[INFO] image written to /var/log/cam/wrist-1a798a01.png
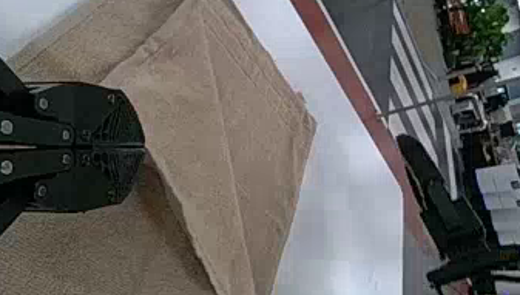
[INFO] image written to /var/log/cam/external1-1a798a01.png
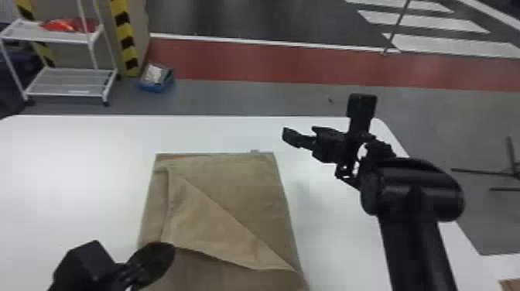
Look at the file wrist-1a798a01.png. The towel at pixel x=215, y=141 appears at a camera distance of 35.2 cm.
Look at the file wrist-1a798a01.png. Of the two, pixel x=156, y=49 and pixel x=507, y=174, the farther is pixel x=507, y=174.
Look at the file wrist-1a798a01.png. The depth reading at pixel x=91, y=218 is 24.3 cm.
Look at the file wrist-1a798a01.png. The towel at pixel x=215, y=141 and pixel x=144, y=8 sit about 14.7 cm from each other.
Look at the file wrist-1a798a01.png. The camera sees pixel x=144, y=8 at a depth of 32.2 cm.
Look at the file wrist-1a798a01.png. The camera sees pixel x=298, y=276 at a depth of 44.7 cm.
